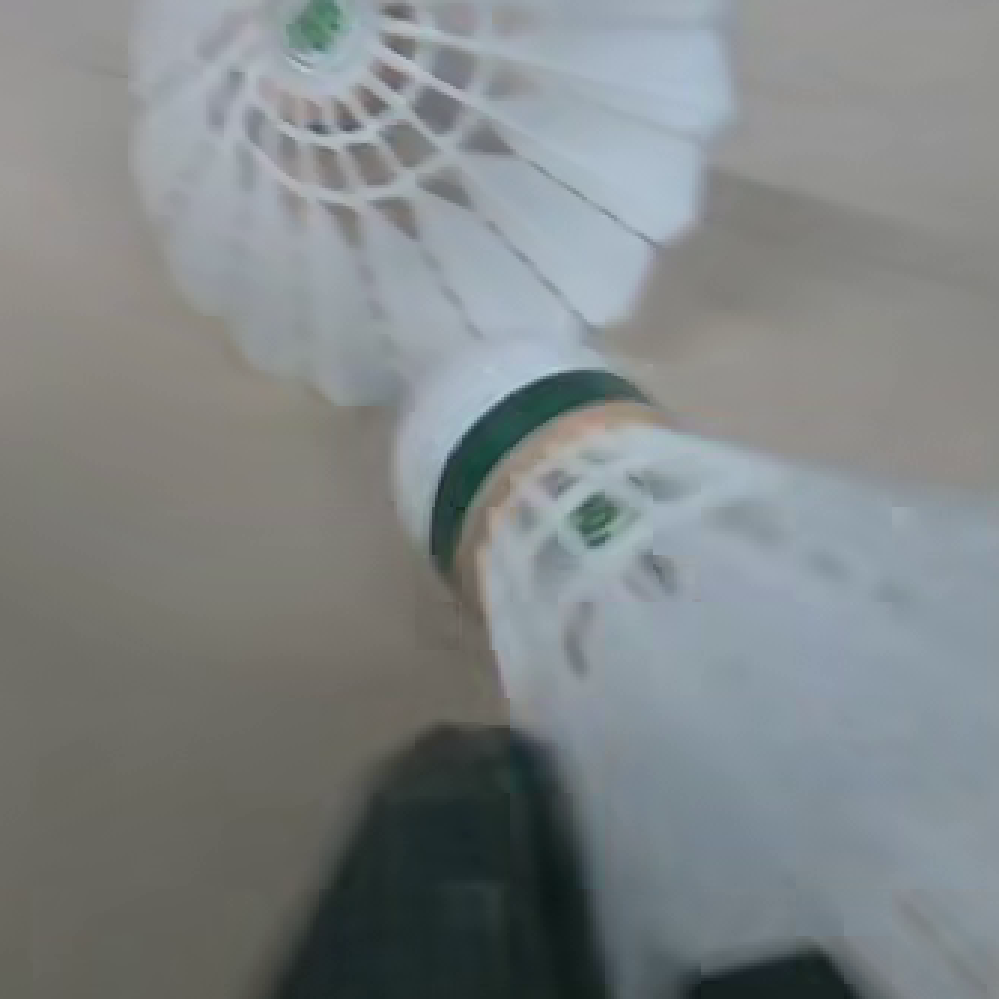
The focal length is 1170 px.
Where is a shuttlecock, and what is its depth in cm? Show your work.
Location: (418, 144)
Endpoints: (135, 169), (702, 169)
Span in pixels = 702 − 135 = 567 px
Real span ≈ 7.4 cm
Distance = focal length × real span / span in pixels = 1170 × 7.4 / 567 = 15.3 cm
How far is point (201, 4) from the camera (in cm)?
15.2
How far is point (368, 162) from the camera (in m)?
0.147
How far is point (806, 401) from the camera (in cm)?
15.0
